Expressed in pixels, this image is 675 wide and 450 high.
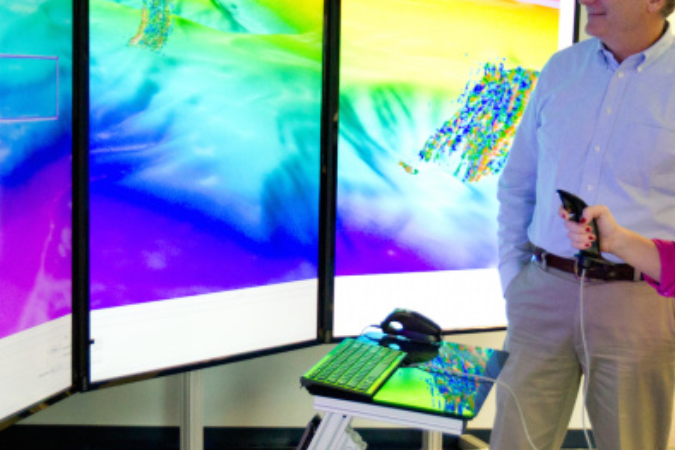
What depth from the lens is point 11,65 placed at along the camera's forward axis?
2.05 m

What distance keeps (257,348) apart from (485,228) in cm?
86

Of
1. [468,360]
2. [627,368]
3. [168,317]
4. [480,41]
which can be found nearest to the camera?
[468,360]

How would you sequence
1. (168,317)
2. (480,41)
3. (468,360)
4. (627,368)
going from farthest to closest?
(480,41)
(168,317)
(627,368)
(468,360)

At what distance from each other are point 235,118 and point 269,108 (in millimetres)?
121

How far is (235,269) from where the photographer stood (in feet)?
8.81

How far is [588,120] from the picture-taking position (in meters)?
2.22

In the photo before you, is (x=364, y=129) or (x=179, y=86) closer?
(x=179, y=86)

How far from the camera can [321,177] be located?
2.90 meters

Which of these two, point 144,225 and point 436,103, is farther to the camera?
point 436,103

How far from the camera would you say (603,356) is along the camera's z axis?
217cm

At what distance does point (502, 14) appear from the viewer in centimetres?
307

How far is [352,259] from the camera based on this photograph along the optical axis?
9.84 feet

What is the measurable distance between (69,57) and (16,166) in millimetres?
326

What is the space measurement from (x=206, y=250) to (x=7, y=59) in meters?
0.78

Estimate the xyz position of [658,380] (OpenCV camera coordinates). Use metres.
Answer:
(0.70, 0.34, 2.18)

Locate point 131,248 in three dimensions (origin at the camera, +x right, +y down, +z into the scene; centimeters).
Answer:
(-51, 6, 245)

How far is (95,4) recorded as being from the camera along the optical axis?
2.31 metres

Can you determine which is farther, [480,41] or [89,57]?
[480,41]

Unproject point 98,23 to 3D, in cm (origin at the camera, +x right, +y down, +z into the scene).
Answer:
(-56, -47, 232)

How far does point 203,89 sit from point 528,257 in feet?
3.02

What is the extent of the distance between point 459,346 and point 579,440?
209cm

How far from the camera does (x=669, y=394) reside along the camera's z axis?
219 centimetres
